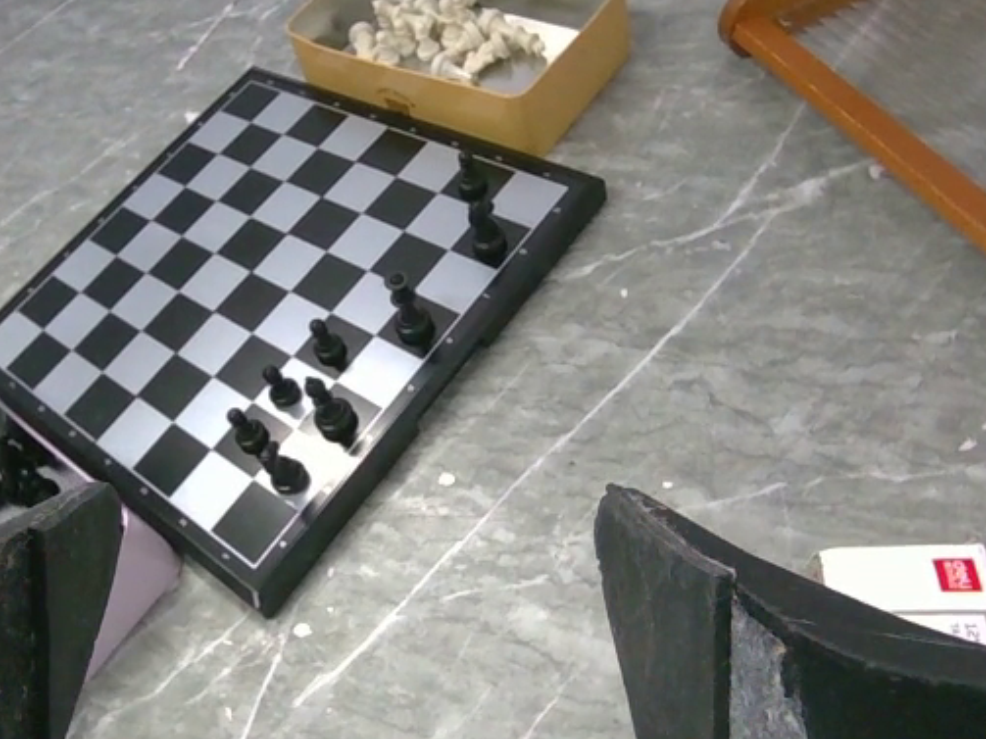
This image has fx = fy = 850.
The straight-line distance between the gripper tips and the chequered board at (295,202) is 38.2 centimeters.
